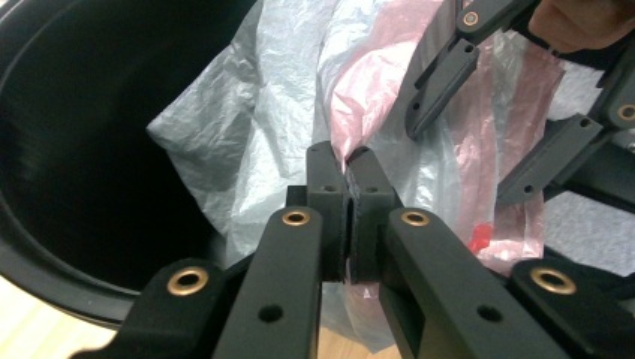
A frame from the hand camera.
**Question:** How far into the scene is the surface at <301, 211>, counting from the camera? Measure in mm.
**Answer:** 79mm.

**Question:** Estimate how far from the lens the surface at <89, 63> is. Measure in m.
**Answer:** 0.206m.

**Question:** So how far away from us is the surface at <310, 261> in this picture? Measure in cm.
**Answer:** 6.3cm.

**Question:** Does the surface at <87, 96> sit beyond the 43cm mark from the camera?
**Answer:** No.

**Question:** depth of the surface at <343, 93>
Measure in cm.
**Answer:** 11.7cm.

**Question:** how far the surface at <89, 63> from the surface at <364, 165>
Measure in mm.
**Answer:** 205mm.

